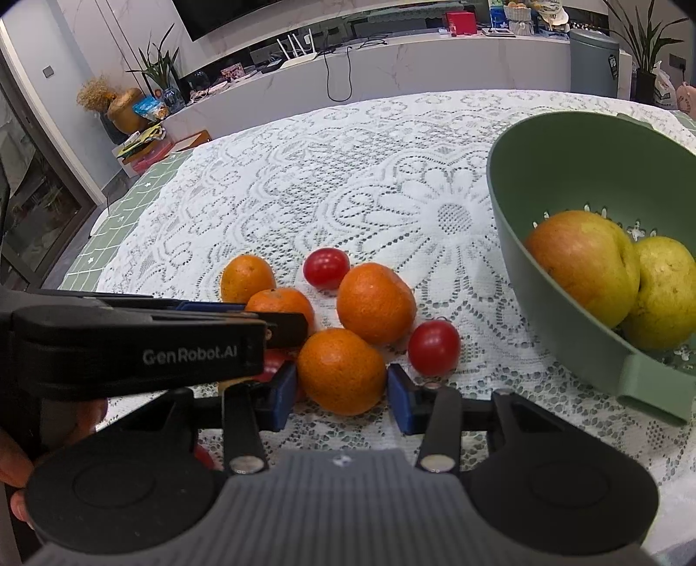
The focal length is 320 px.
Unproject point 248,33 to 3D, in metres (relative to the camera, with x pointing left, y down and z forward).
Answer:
(0.559, -1.533, 1.415)

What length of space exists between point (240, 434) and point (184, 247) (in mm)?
318

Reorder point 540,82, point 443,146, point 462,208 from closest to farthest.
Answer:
1. point 462,208
2. point 443,146
3. point 540,82

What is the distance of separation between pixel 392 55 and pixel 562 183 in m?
1.51

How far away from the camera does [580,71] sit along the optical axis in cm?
90.7

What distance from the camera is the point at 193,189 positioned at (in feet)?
1.41

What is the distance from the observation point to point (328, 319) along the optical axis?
0.22 metres

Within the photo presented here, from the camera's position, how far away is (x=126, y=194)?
56.8 centimetres

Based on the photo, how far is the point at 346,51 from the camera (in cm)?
130.5

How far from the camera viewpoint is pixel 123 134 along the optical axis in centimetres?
185.0

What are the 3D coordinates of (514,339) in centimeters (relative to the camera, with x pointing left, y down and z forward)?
(-10.1, 2.7, 17.2)

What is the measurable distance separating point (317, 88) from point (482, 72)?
0.85m

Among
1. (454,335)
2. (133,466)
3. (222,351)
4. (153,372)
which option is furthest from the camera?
(454,335)

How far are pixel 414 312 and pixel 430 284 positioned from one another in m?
0.04

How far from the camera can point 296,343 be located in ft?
0.57

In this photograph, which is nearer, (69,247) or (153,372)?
(153,372)

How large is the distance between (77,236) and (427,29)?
282.3 centimetres

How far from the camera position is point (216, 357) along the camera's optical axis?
0.320ft

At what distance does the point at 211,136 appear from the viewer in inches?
70.44

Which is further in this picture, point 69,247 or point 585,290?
point 69,247

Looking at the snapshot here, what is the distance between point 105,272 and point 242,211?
23.9cm

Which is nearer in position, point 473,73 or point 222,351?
point 222,351

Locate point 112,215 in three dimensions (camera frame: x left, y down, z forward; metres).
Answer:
(0.465, -0.156, 0.523)
